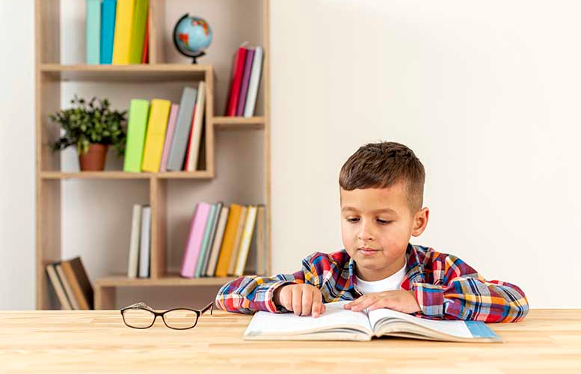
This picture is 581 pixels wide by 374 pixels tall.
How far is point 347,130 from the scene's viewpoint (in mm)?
2529

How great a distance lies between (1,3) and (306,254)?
5.05 ft

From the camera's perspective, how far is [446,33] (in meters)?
2.52

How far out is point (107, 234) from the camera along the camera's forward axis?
9.16 feet

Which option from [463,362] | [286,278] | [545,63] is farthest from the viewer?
[545,63]

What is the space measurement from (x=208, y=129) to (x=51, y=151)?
611 millimetres

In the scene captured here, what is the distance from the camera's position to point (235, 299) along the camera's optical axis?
4.35ft

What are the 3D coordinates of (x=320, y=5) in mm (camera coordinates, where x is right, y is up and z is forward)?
(108, 654, 2525)

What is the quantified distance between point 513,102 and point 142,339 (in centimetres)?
184

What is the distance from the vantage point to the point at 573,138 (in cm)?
247

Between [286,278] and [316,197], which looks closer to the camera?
[286,278]

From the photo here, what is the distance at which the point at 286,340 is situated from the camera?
1.05 meters

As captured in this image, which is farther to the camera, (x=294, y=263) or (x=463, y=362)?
(x=294, y=263)

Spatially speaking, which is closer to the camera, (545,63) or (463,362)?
(463,362)

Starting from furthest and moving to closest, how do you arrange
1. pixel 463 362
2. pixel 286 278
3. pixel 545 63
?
1. pixel 545 63
2. pixel 286 278
3. pixel 463 362

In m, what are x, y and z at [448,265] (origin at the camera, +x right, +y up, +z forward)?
(0.32, -0.16, 1.44)

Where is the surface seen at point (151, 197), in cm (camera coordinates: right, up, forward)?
(-50, -4, 253)

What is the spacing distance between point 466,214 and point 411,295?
1346mm

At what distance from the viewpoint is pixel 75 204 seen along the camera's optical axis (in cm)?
278

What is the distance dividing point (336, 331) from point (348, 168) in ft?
1.55

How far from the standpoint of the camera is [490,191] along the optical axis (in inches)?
98.1

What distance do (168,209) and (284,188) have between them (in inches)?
21.6

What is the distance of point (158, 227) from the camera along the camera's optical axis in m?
2.59
